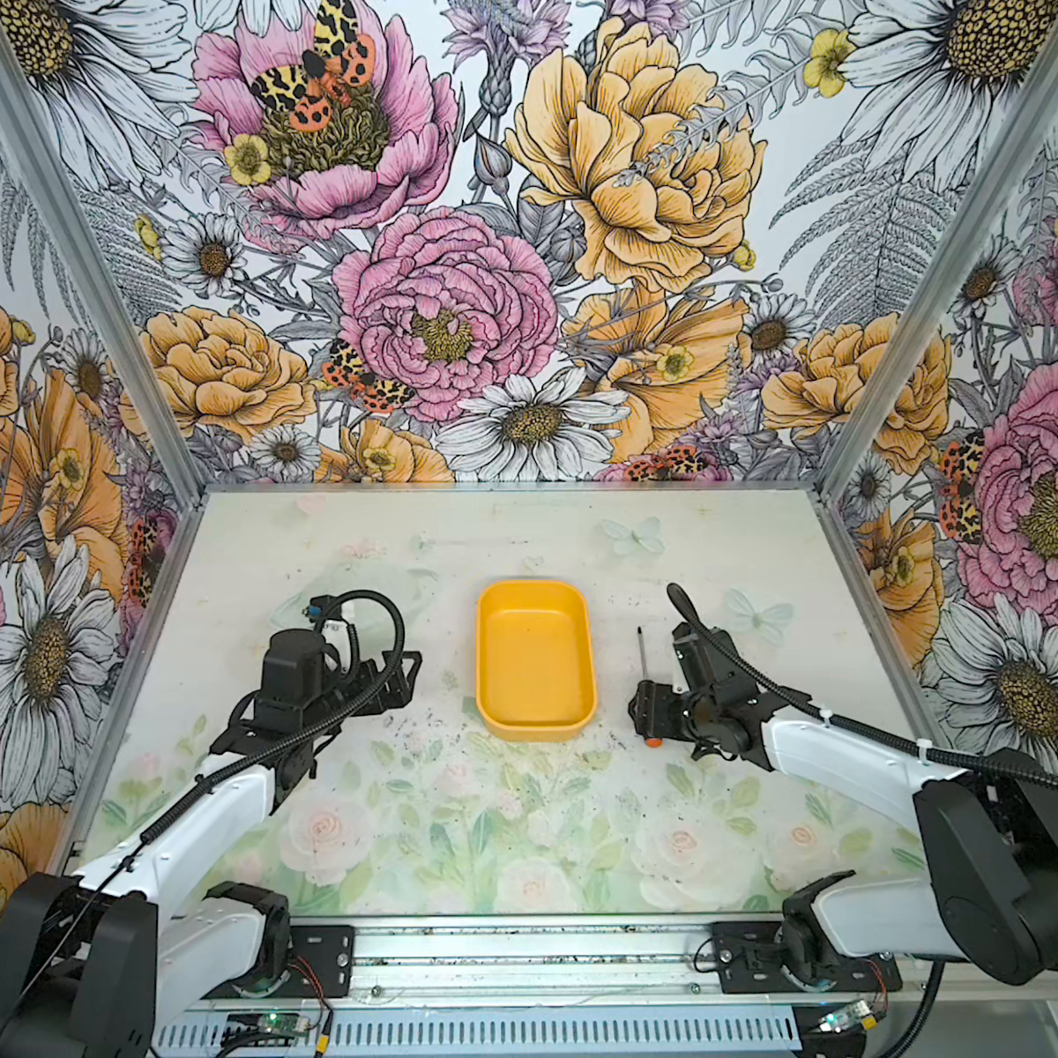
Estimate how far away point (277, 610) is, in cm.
107.1
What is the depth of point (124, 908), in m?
0.425
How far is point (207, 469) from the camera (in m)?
1.251
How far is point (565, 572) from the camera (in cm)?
112.0
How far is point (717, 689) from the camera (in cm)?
71.8
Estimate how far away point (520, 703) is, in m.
0.939
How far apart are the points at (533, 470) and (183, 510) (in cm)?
66.5
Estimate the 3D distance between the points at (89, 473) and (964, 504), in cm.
124.0
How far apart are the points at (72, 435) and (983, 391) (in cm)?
124.2
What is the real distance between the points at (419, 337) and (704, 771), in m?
0.759
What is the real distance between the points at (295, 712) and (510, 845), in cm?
35.0
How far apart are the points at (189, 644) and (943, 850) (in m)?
0.965
